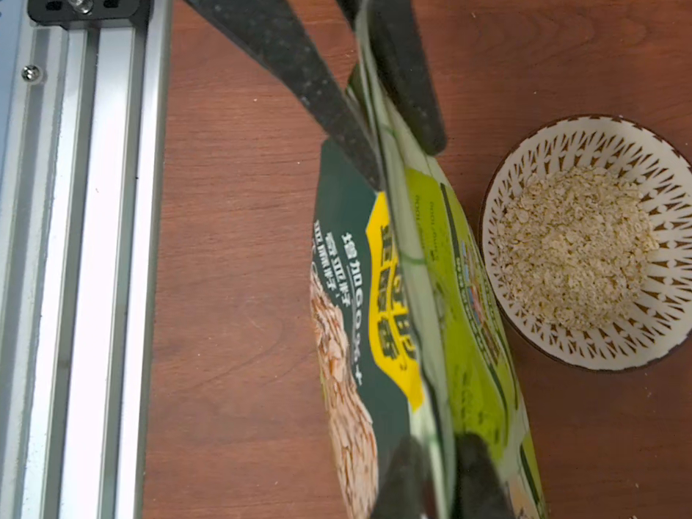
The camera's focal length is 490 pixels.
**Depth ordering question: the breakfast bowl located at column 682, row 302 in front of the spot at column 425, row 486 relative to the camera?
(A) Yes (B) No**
(B) No

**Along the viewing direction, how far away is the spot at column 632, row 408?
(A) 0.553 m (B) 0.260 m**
(B) 0.260 m

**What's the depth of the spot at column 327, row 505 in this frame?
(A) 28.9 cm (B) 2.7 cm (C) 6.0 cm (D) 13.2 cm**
(A) 28.9 cm

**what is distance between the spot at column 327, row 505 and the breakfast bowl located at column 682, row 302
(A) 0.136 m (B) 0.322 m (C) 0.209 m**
(C) 0.209 m

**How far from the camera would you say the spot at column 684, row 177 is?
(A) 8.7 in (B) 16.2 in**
(A) 8.7 in

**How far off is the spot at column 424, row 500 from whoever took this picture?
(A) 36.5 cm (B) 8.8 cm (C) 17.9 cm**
(B) 8.8 cm

